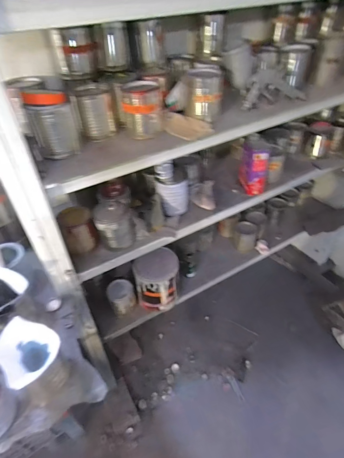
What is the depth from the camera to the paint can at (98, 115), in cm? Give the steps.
Edge pixels: (89, 83), (102, 140)
Real span across the line of sight ~ 14.2 cm
Span in the image = sqrt((102 - 89)**2 + (140 - 83)**2) = 58 px
Focal length ~ 280 px
Depth = focal length * real span / span in the image = 280 * 14.2 / 58 = 68.6 cm
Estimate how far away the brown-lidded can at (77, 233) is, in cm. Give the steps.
Edge pixels: (69, 207), (84, 254)
Real span across the line of sight ~ 14.5 cm
Span in the image = sqrt((84 - 69)**2 + (254 - 207)**2) = 49 px
Depth = focal length * real span / span in the image = 280 * 14.5 / 49 = 82.9 cm
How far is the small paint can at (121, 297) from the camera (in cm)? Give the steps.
Edge pixels: (121, 278), (121, 315)
Real span across the line of sight ~ 14.2 cm
Span in the image = 315 - 278 = 37 px
Depth = focal length * real span / span in the image = 280 * 14.2 / 37 = 107.5 cm
